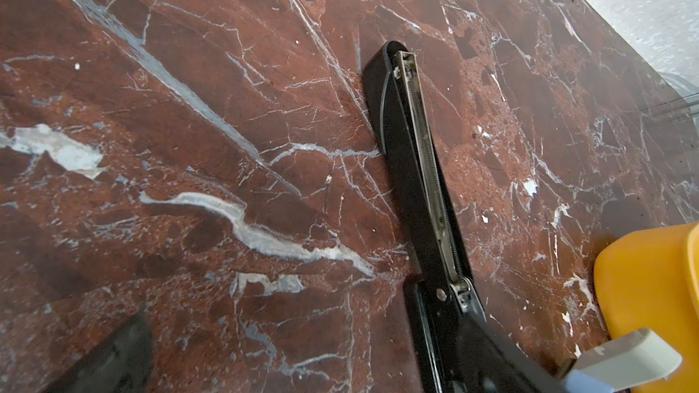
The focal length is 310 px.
From the wrist camera, does the yellow tub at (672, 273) show up left or right of the gripper? right
From the tips of the fingers, how far forward along the approach axis is the yellow tub, in cm? 10.4 cm
